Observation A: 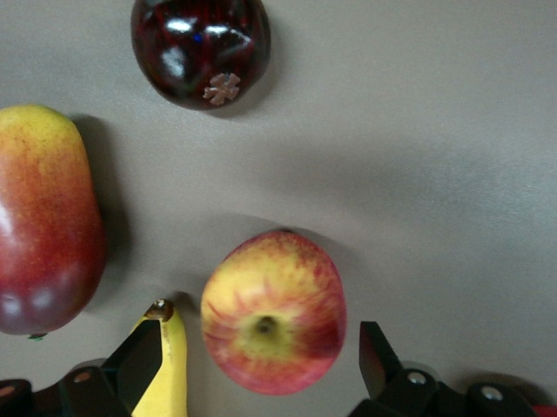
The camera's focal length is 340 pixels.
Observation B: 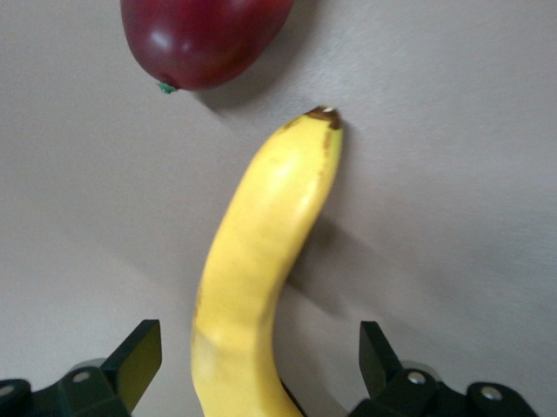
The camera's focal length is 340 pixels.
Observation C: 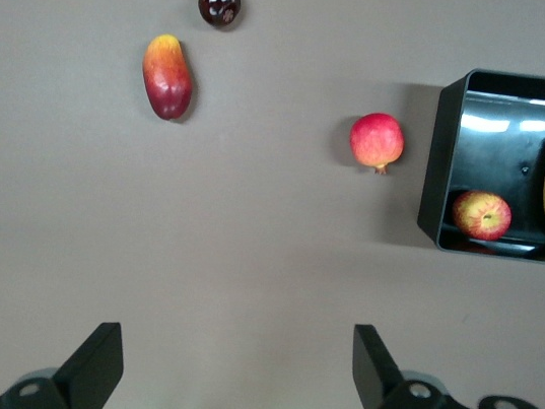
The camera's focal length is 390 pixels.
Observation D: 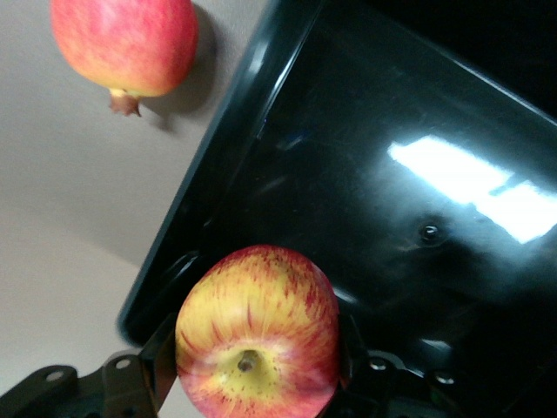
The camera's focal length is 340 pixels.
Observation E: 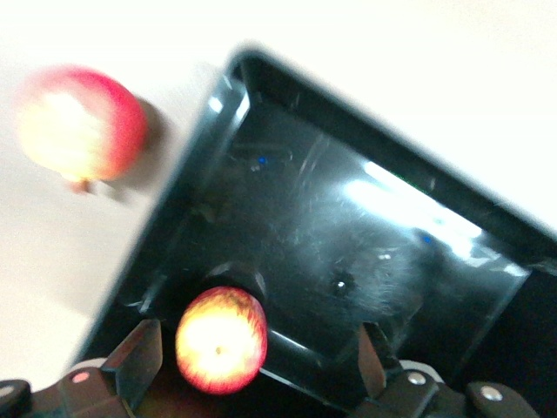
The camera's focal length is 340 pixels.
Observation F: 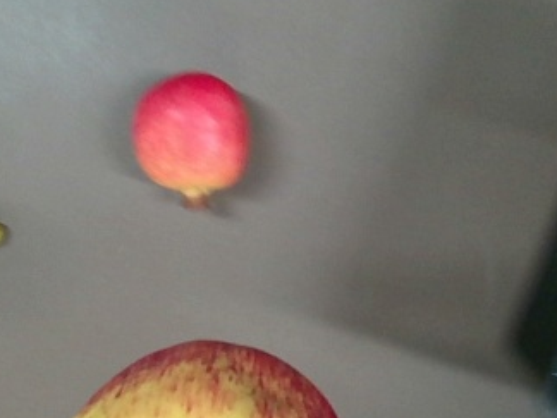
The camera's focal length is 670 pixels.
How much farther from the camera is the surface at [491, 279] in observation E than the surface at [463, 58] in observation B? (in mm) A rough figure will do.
170 mm

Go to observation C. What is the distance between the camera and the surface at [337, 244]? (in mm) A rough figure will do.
roughly 643 mm

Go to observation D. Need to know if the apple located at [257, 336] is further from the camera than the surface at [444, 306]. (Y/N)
N

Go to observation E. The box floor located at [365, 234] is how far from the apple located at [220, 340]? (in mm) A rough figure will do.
roughly 148 mm

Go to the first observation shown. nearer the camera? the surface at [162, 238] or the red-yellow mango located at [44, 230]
the red-yellow mango located at [44, 230]

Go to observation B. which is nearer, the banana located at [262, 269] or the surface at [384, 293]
the banana located at [262, 269]

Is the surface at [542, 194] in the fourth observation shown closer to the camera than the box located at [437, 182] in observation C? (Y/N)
Y

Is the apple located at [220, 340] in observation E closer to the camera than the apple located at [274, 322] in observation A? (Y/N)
N

